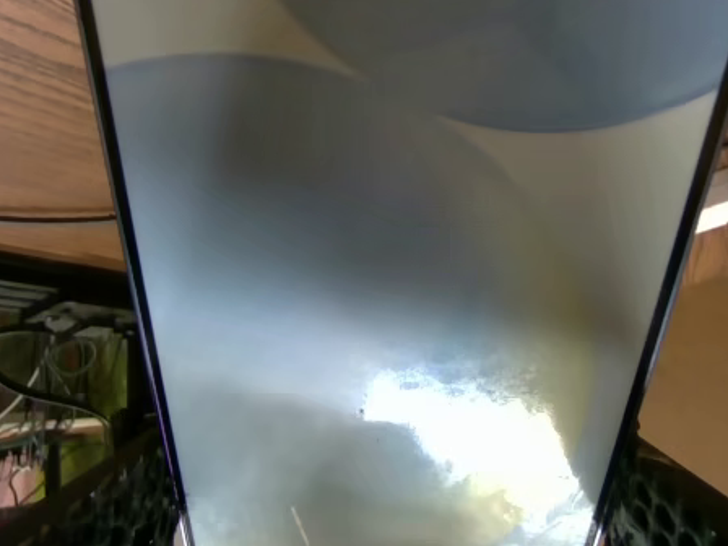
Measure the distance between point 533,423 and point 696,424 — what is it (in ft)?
2.337

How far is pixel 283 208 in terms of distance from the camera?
6.8cm

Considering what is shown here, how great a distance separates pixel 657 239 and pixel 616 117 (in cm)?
1.7

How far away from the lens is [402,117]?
63mm

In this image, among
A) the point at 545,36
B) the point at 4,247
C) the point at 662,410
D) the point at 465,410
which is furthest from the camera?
the point at 662,410

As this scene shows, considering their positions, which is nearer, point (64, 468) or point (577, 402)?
point (577, 402)

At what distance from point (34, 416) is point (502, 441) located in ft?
4.603

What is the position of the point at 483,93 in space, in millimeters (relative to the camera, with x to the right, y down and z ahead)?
(14, -21, 61)

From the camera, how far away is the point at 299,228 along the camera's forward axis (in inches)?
2.73

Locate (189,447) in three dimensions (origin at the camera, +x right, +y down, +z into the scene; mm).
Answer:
(-27, 27, 85)

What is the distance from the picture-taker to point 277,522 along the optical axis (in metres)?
0.089

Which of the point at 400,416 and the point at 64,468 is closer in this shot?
the point at 400,416

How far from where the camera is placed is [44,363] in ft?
3.977

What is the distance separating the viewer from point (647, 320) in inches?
2.75

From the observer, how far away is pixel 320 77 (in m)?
0.062

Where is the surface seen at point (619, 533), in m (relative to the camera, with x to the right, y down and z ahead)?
(0.043, 0.043, 0.084)

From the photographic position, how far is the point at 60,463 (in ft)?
4.869

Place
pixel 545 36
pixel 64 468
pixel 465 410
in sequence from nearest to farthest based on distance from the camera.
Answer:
pixel 545 36, pixel 465 410, pixel 64 468

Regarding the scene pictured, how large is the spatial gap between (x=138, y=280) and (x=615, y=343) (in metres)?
0.067

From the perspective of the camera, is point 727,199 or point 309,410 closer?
point 309,410

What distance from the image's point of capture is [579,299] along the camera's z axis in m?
0.070

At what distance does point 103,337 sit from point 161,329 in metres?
0.369
